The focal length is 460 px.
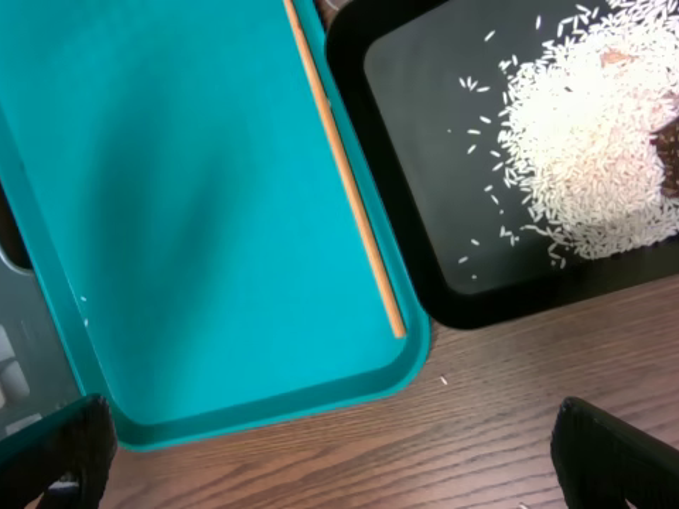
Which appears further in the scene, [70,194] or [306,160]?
[70,194]

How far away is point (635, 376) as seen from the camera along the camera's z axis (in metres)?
0.260

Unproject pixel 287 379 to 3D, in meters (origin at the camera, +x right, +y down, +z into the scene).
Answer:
(-0.038, 0.091, 0.333)

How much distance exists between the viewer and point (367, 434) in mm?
321

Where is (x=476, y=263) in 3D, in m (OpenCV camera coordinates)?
(0.082, 0.005, 0.278)

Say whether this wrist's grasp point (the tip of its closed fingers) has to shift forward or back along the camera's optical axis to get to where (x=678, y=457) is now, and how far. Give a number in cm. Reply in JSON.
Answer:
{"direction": "back", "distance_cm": 2.7}

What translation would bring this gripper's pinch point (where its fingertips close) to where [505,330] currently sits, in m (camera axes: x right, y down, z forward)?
(0.102, 0.011, 0.184)

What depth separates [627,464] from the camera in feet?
0.238

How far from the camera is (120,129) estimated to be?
0.347 m

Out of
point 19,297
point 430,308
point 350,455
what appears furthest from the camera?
point 19,297

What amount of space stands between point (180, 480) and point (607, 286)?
0.357 meters

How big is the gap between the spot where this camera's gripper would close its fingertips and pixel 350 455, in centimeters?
25.7

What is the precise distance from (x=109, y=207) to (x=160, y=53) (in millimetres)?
126

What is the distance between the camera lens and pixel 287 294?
32.2 cm

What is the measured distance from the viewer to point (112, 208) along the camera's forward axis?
0.361 metres

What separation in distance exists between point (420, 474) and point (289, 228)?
19.0cm

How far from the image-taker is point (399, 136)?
28.0cm

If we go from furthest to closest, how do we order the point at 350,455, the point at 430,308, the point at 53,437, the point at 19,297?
the point at 19,297
the point at 350,455
the point at 430,308
the point at 53,437

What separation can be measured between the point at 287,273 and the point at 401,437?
0.446 feet

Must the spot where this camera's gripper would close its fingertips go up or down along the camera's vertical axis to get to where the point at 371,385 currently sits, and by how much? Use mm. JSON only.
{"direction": "down", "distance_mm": 52}

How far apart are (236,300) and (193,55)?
0.176 m

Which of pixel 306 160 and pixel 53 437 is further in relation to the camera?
pixel 306 160

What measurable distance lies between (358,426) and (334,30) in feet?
0.835

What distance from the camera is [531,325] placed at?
274 millimetres

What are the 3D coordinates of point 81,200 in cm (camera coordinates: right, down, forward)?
(-21.2, -4.5, 37.0)

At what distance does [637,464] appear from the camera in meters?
0.070

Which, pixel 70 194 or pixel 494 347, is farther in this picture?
pixel 70 194
